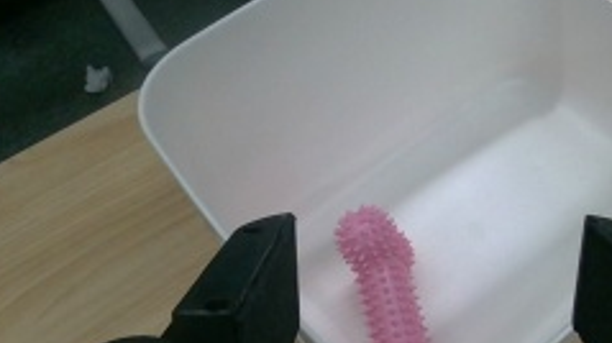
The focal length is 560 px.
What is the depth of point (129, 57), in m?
1.410
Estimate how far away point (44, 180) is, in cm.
37.5
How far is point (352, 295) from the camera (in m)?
0.319
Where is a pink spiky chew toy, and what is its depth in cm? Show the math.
Pixel: (375, 244)
Opposite edges: (365, 314), (417, 299)
Apparent size = √((417 − 365)² + (314 − 299)²) = 54 px
True size ≈ 2.7 cm
Distance = focal length × true size / apparent size = 560 × 2.7 / 54 = 28.0 cm
